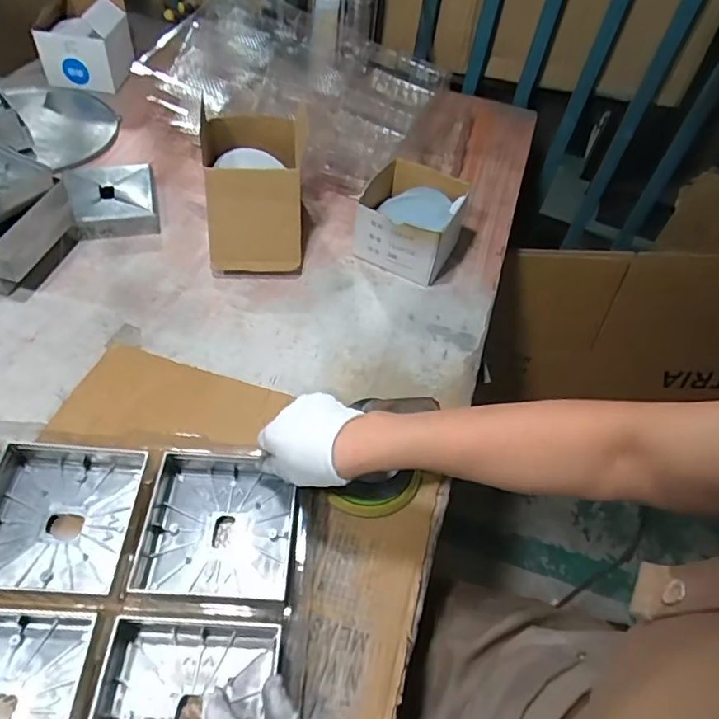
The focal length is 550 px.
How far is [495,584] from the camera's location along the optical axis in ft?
4.215

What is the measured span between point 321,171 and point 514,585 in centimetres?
101.8

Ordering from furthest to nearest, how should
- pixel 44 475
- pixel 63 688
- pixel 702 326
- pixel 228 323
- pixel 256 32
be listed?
pixel 702 326, pixel 256 32, pixel 228 323, pixel 44 475, pixel 63 688

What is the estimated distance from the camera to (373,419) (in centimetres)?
46.5

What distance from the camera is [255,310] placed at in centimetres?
75.1

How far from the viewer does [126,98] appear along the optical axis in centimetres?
101.2

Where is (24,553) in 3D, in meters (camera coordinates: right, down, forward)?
(-0.307, 0.178, 0.499)

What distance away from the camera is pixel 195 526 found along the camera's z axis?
52.8cm

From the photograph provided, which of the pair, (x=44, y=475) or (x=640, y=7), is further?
(x=640, y=7)

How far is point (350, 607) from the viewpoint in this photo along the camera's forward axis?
1.673 feet

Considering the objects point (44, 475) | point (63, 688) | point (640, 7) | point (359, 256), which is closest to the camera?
point (63, 688)

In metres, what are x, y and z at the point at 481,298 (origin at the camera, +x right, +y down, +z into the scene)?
(0.181, -0.091, 0.811)

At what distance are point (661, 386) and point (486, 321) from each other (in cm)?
87.2

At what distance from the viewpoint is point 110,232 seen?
82.5 centimetres

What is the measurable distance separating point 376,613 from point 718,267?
1.139m

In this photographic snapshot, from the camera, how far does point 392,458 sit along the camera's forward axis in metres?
0.448

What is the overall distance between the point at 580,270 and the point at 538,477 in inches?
32.59

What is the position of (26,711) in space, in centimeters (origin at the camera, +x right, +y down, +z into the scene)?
(-25.9, 27.5, 42.5)

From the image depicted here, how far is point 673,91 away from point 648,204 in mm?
362

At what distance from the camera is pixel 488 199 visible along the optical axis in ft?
3.130

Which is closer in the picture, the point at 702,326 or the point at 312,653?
the point at 312,653

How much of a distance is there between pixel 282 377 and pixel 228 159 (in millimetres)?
378

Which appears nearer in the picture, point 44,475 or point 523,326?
point 44,475
